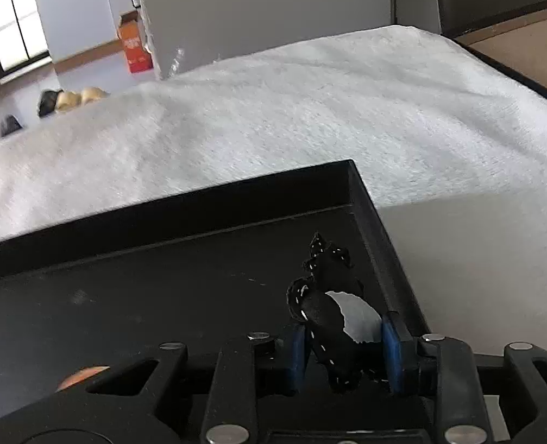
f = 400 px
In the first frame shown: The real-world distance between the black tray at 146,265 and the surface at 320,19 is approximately 1378 millimeters.
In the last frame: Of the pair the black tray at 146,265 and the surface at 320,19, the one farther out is the surface at 320,19.
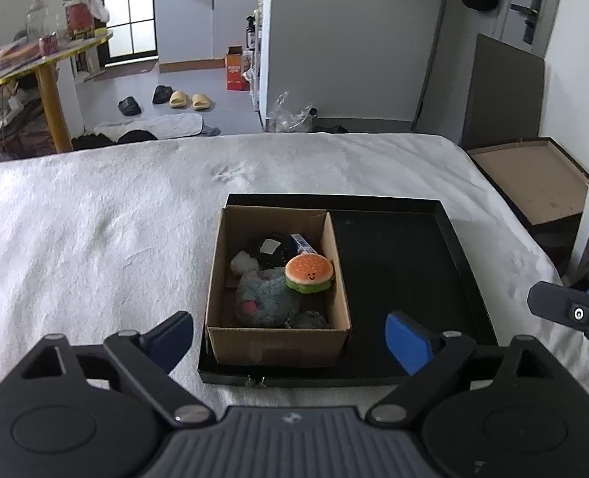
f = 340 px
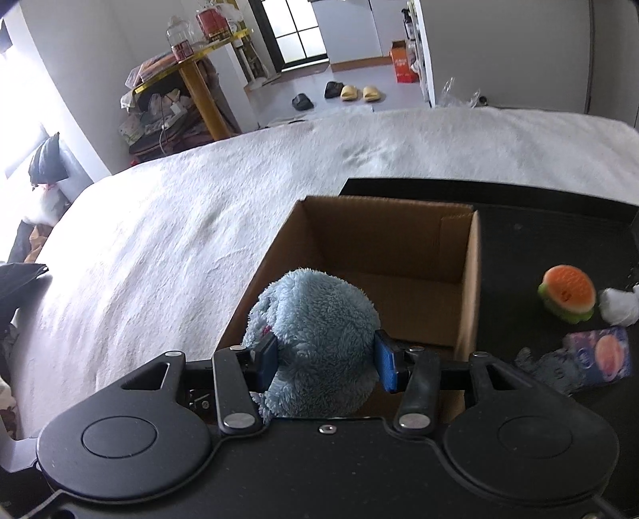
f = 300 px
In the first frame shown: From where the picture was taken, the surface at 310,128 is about 339 millimeters away.
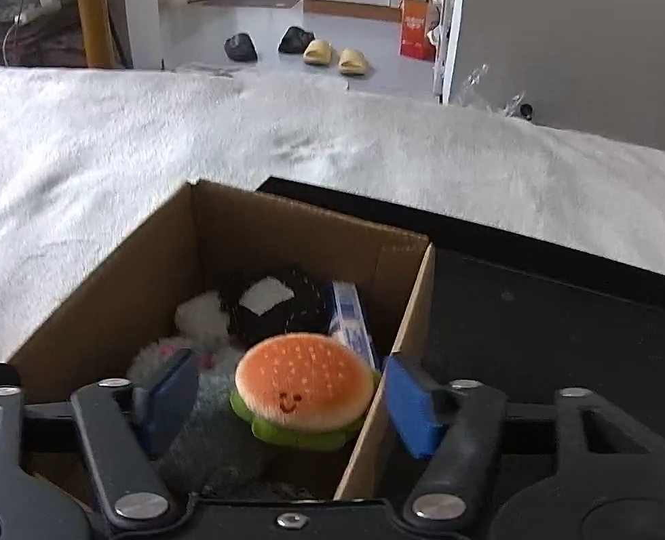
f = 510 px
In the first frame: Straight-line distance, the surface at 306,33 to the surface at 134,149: 1210 millimeters.
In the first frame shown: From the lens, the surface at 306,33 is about 1381 millimeters away.
